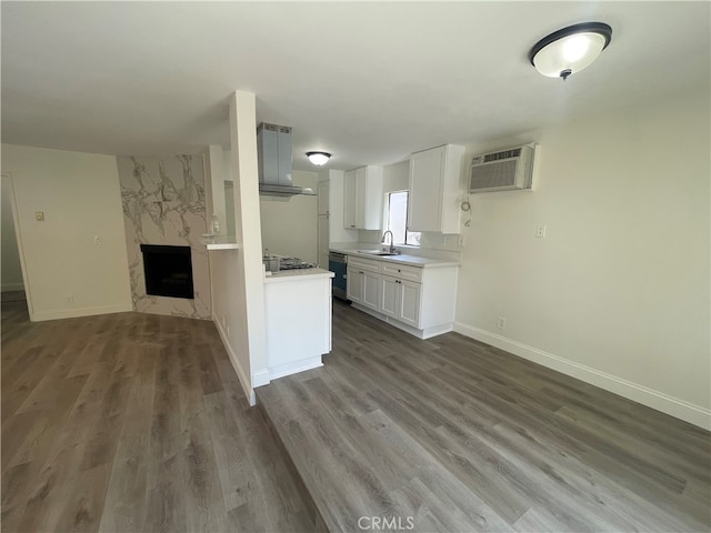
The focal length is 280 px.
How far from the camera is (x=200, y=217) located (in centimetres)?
406

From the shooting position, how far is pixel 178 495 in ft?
4.98

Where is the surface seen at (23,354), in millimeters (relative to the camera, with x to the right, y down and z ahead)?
(-3454, 920, 2957)

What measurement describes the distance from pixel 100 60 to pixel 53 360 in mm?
2944

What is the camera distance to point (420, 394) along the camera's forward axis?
2.30m

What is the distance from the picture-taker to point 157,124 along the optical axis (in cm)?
269

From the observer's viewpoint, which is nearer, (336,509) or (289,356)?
(336,509)

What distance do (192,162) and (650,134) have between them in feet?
15.9

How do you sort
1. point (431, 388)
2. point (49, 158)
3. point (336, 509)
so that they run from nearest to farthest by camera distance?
1. point (336, 509)
2. point (431, 388)
3. point (49, 158)

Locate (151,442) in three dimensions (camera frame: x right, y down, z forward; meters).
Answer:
(-1.34, 1.16, 1.87)

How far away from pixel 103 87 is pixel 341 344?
291 cm

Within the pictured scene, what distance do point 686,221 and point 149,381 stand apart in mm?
4426

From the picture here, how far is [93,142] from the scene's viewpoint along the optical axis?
3391mm

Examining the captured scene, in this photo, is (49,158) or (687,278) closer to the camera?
(687,278)

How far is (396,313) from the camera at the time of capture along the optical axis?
3650 mm

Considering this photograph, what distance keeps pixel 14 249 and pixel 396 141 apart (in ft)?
23.3

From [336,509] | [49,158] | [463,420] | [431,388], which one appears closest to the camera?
[336,509]

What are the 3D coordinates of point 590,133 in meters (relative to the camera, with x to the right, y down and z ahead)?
(1.99, -1.13, 2.41)

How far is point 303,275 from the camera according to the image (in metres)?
2.49

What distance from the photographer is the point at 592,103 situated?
2.14 metres

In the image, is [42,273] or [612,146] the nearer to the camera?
[612,146]

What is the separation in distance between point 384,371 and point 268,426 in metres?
1.11

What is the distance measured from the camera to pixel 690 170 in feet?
6.44
